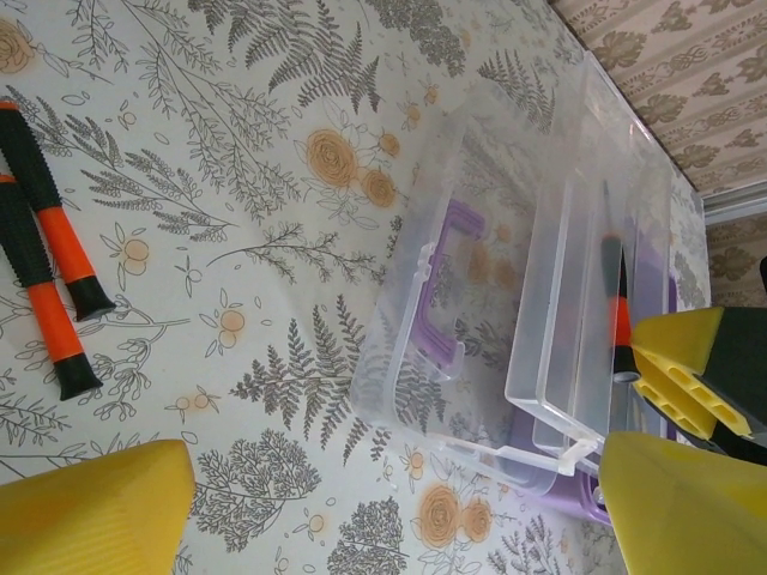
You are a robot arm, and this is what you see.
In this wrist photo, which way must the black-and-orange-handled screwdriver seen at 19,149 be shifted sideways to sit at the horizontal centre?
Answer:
Right.
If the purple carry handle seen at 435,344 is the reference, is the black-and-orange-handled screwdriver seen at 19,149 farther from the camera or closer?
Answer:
Closer.
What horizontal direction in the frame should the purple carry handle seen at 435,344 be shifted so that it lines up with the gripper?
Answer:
Left.
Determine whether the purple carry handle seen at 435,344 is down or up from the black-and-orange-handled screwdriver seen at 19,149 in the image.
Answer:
Down.
